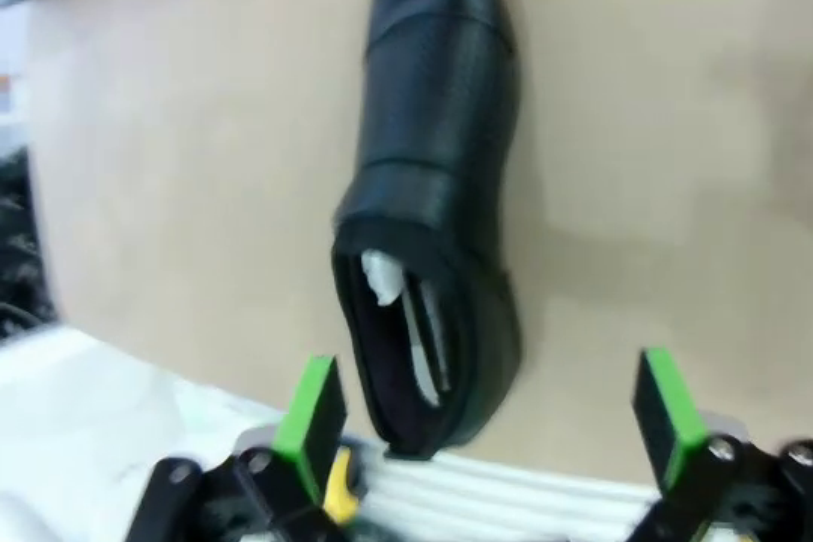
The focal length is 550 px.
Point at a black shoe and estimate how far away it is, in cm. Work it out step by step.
Position in the image: (423, 95)
Endpoints: (352, 183), (500, 182)
Apparent size = √((500 − 352)² + (183 − 182)²) = 148 px
True size ≈ 6.9 cm
Depth = focal length × true size / apparent size = 550 × 6.9 / 148 = 25.6 cm
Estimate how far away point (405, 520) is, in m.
0.558
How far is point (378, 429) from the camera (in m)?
0.252
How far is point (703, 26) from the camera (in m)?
0.243
